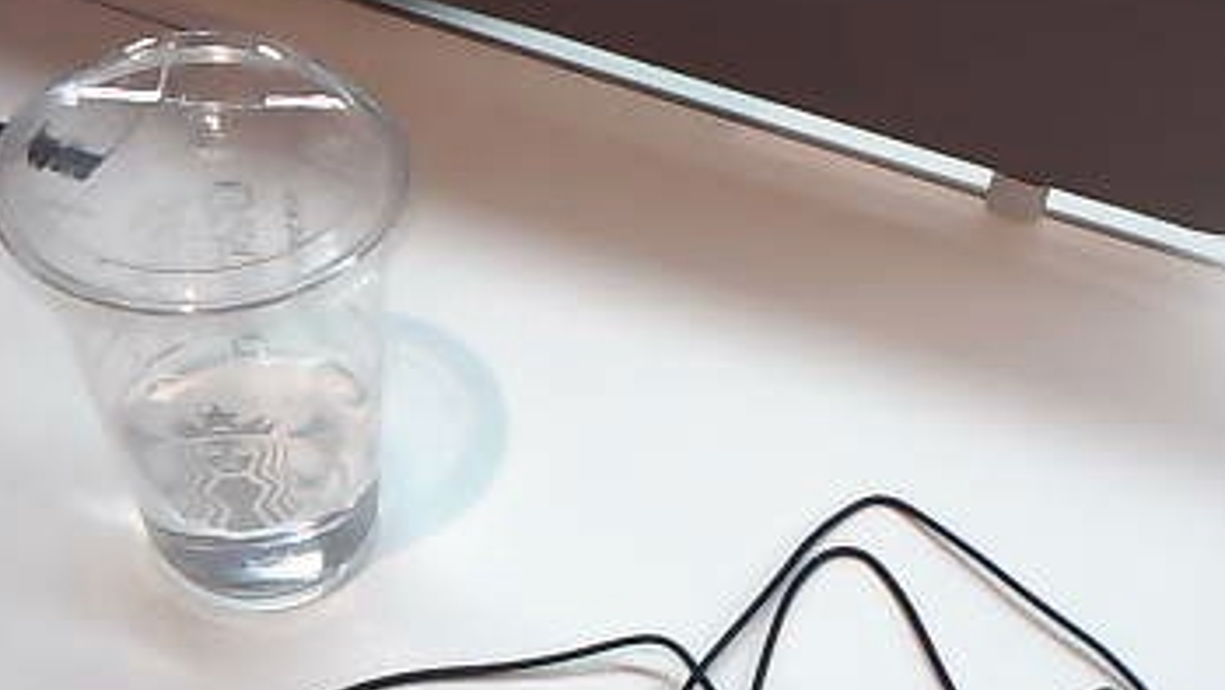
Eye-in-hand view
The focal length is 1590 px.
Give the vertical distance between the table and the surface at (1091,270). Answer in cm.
0.0
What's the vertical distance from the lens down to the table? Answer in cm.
41.0
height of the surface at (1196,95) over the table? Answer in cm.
8.8
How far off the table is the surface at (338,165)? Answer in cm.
14.5
